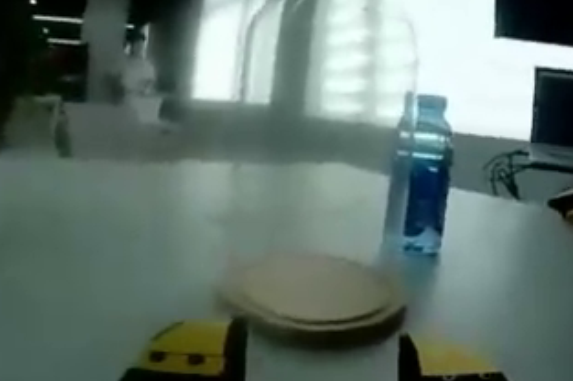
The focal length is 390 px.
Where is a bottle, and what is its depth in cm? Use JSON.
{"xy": [431, 158], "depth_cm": 48.9}
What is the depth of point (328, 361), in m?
0.251
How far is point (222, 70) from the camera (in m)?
3.454
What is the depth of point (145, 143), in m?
1.505
